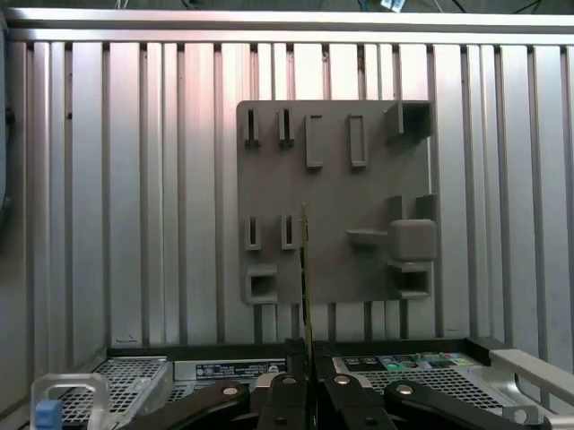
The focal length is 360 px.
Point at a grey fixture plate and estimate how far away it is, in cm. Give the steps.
Location: (329, 156)
Edges: (333, 101), (336, 301)
Span in pixels = √((336 - 333)² + (301 - 101)²) = 200 px
Actual span ≈ 21.4 cm
Distance from the camera = focal length · actual span / span in pixels = 360 · 21.4 / 200 = 38.5 cm
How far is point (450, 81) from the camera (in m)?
0.397
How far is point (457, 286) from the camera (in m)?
0.390
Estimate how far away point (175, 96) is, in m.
0.381
